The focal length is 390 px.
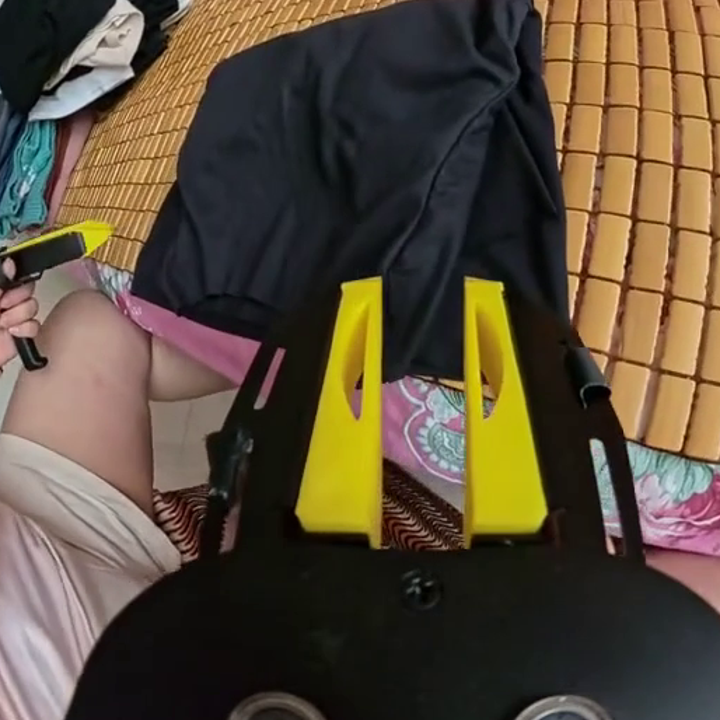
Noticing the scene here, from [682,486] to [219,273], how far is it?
35.3 centimetres

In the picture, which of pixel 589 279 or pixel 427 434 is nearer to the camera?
pixel 589 279

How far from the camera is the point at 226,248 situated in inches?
12.54

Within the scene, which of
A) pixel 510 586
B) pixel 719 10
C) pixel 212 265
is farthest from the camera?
pixel 212 265

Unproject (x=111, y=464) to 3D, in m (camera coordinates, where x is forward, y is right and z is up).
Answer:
(0.357, -0.250, -0.112)

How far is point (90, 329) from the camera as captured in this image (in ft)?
1.472

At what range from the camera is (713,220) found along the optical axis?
0.141 m

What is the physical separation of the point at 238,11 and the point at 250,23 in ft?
0.203

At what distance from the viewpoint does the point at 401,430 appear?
0.804 feet

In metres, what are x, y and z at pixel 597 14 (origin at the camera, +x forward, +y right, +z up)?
(0.169, 0.161, 0.238)

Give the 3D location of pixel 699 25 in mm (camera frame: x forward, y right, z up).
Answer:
(130, 222, 215)

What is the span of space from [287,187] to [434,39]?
6.26 inches

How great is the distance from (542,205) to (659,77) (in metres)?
0.124

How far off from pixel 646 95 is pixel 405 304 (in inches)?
7.85

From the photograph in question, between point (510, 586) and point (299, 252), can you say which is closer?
point (510, 586)

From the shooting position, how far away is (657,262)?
0.158m

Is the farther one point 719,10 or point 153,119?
point 153,119

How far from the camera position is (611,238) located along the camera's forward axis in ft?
0.561

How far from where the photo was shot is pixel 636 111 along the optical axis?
0.526 feet

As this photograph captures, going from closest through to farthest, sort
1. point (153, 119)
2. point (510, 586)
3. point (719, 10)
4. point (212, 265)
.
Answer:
point (510, 586), point (719, 10), point (212, 265), point (153, 119)

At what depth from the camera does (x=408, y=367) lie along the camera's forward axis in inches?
8.88

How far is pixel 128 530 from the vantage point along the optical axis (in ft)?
1.053

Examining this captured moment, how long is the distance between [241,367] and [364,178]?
18.7cm
